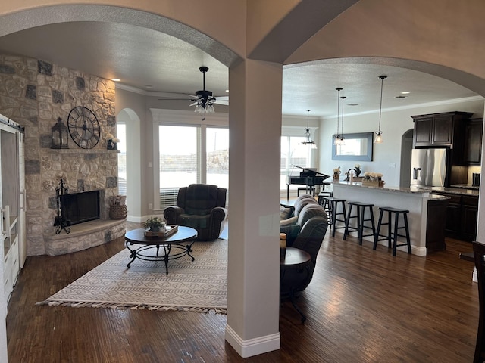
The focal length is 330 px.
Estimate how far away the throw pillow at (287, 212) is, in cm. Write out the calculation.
Endpoints: (281, 204), (281, 220)
Physical size ≈ 24.4 cm
Size in the image = 220 − 204 = 16 px
Depth = focal length × physical size / size in the image = 330 × 24.4 / 16 = 503.2 cm
